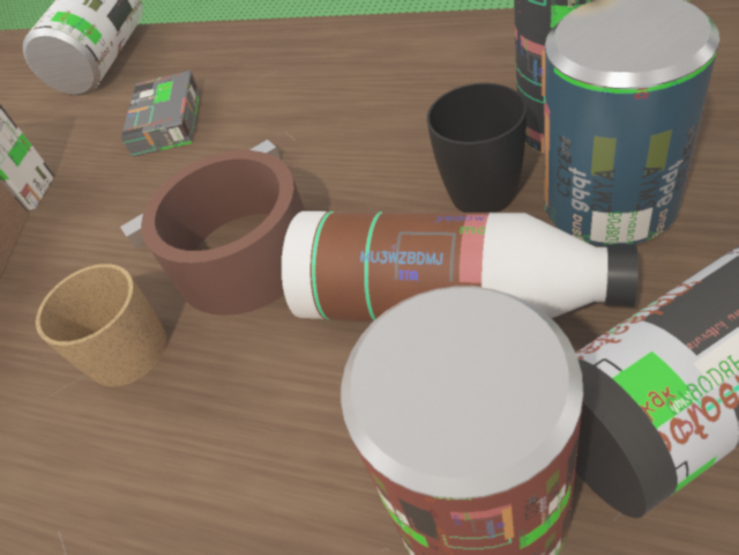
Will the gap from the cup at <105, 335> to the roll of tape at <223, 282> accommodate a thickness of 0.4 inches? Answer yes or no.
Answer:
yes
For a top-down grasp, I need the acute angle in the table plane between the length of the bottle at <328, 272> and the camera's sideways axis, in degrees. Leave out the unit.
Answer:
12
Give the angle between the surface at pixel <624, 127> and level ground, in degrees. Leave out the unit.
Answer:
90
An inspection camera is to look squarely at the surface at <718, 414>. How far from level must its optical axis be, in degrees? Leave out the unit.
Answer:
40
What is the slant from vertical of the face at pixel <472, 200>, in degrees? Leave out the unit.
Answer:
11
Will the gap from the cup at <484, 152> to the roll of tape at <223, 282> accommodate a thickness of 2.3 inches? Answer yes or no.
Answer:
yes
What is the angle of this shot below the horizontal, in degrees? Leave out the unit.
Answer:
48
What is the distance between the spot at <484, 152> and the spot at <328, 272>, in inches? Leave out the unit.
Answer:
4.2
